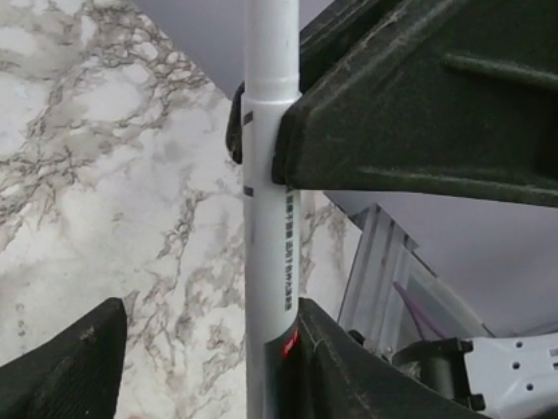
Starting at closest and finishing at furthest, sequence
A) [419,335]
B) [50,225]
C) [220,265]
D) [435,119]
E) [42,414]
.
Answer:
[42,414] < [435,119] < [50,225] < [220,265] < [419,335]

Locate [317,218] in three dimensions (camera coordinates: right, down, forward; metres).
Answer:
(0.045, 0.012, 0.700)

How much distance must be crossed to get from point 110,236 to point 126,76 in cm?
18.7

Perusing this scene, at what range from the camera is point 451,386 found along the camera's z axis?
469mm

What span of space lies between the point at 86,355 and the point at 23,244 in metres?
0.352

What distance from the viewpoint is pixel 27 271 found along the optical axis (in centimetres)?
41.1

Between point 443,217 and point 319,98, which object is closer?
point 319,98

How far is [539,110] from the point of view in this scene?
0.130 meters

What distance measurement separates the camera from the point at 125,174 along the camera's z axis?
1.705ft

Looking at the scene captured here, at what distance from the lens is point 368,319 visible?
67.3cm

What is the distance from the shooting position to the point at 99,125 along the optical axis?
52.6cm

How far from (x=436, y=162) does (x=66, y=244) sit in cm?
38.6

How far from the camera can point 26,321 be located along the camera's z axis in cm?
39.3

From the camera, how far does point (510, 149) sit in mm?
129

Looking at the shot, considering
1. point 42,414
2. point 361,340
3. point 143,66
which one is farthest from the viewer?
point 361,340

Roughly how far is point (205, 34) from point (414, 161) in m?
0.626

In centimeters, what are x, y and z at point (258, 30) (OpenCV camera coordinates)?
(-0.3, -2.7, 8.9)

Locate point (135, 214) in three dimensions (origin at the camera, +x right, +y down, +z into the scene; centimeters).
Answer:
(-12.8, 0.5, 50.8)

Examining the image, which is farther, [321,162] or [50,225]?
[50,225]

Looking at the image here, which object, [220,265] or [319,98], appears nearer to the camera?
[319,98]

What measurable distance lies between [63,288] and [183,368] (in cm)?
11.9

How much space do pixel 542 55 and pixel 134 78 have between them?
1.691 feet

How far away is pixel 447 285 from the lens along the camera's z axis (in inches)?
33.03
